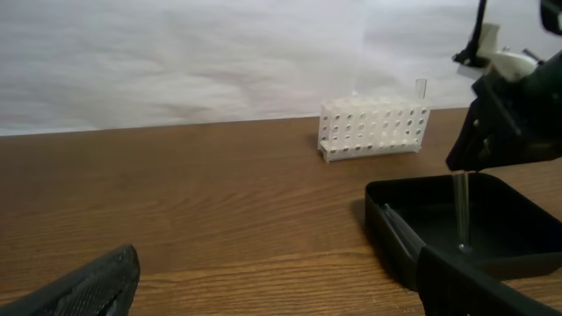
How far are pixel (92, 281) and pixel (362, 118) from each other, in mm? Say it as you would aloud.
Four hundred thirty-two millimetres
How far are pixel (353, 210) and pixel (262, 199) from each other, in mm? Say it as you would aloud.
One hundred twenty-four millimetres
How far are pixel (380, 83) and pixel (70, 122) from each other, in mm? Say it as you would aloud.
Six hundred sixty-six millimetres
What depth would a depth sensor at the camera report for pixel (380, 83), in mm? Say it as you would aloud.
Six hundred thirty-five millimetres
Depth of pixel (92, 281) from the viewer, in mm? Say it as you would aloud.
Seventy-six millimetres
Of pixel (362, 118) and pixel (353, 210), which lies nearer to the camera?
Pixel (353, 210)
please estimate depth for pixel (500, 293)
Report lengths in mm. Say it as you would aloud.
Sixty-five millimetres
